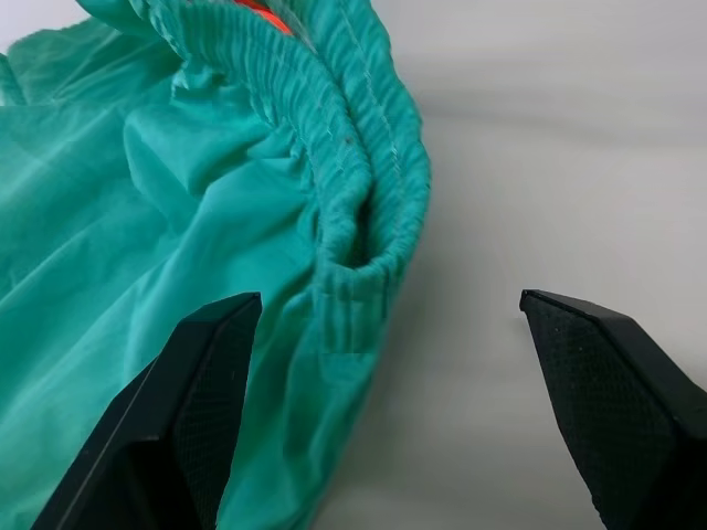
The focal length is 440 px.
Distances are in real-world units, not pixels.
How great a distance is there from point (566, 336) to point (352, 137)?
62mm

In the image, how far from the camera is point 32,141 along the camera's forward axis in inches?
6.92

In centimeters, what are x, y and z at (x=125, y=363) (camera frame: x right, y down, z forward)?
(-6.0, 2.7, 11.6)

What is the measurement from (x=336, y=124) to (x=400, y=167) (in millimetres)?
21

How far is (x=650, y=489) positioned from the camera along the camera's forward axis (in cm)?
6.2

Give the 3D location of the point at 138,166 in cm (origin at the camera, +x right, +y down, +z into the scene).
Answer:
(-7.4, -3.5, 15.3)

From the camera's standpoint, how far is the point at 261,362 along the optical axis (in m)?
0.100

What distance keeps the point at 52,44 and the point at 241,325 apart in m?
0.209

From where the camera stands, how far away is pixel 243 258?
0.120 meters

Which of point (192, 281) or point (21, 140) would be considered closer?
point (192, 281)

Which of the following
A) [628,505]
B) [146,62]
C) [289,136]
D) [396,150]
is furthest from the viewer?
[146,62]

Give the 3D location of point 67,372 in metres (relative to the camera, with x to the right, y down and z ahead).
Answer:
(-0.078, 0.030, 0.120)

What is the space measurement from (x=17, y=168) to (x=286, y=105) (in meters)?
0.120

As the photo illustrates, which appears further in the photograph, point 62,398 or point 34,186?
point 34,186

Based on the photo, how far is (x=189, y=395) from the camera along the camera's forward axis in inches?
2.44

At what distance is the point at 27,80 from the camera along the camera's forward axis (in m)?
0.203

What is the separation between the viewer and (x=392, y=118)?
0.317ft

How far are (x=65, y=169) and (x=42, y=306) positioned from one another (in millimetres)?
56

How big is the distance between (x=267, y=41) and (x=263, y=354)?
0.277ft

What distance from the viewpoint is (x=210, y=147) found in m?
0.138

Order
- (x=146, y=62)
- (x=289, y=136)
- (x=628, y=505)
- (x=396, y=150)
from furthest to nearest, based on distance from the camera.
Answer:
(x=146, y=62) → (x=289, y=136) → (x=396, y=150) → (x=628, y=505)

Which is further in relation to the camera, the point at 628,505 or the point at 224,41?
the point at 224,41

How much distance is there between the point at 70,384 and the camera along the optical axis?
118 mm
